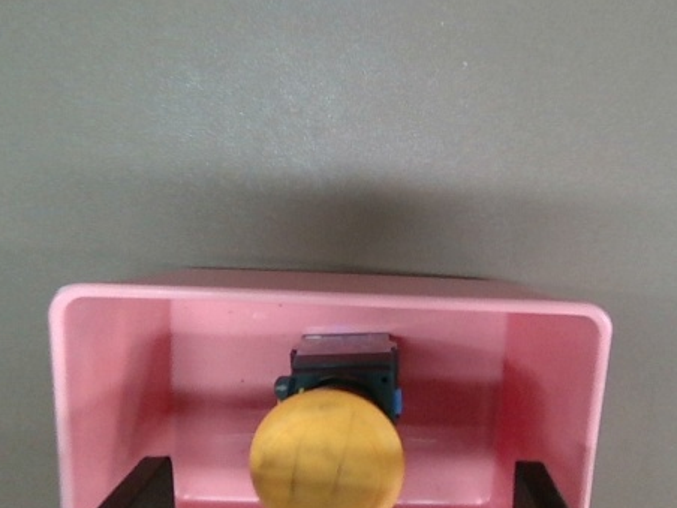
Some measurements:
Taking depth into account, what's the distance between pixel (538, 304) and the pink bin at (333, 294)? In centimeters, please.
My estimate is 5.5 cm.
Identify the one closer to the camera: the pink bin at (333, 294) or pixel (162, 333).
The pink bin at (333, 294) is closest.
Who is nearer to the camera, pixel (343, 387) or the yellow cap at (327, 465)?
It looks like the yellow cap at (327, 465) is nearer.
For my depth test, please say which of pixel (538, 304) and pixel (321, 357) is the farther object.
Probably pixel (321, 357).
